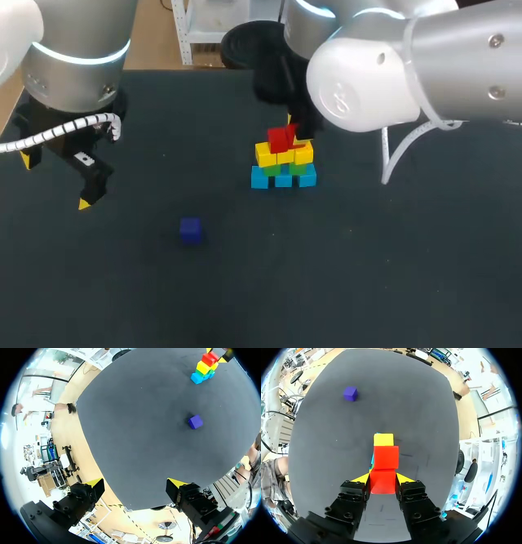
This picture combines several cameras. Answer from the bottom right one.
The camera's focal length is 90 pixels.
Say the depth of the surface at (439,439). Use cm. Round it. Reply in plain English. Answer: The distance from the camera to the surface at (439,439) is 25cm.
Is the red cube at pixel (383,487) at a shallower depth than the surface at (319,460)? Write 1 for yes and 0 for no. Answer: 1
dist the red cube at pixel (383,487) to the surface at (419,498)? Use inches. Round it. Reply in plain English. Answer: The 3D distance between the red cube at pixel (383,487) and the surface at (419,498) comes to 2in.
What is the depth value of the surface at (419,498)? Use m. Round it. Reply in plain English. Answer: The surface at (419,498) appears at a camera distance of 0.06m.
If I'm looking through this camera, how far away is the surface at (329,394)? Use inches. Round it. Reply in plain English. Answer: From where the picture was taken, the surface at (329,394) is about 8in away.
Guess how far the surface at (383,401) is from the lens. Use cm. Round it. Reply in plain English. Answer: The range from the camera to the surface at (383,401) is 23cm.
